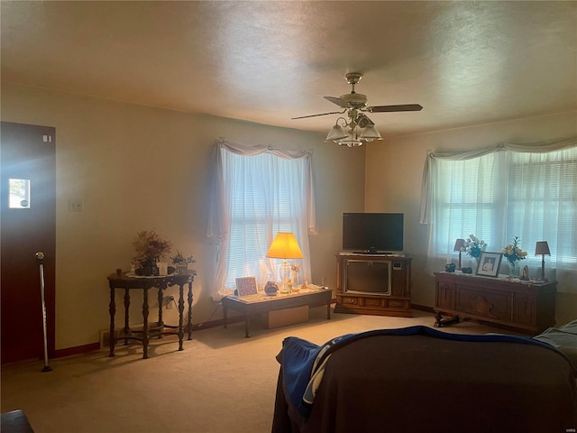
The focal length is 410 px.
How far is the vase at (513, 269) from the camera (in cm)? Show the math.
Edge pixels: (517, 260), (517, 277)
Physical size ≈ 19.4 cm
Size in pixels = 277 − 260 = 17 px
Distance from the camera = focal length × physical size / size in pixels = 410 × 19.4 / 17 = 467.9 cm
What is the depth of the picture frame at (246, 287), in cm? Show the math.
Edge pixels: (236, 286), (257, 286)
Physical size ≈ 24.5 cm
Size in pixels = 257 − 236 = 21 px
Distance from the camera = focal length × physical size / size in pixels = 410 × 24.5 / 21 = 478.3 cm
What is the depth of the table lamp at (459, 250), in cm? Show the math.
Edge pixels: (464, 239), (457, 269)
Physical size ≈ 38.2 cm
Size in pixels = √((464 − 457)² + (269 − 239)²) = 31 px
Distance from the camera = focal length × physical size / size in pixels = 410 × 38.2 / 31 = 505.2 cm
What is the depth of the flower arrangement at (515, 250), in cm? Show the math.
Edge pixels: (513, 237), (524, 259)
Physical size ≈ 27.2 cm
Size in pixels = √((524 − 513)² + (259 − 237)²) = 25 px
Distance from the camera = focal length × physical size / size in pixels = 410 × 27.2 / 25 = 446.1 cm
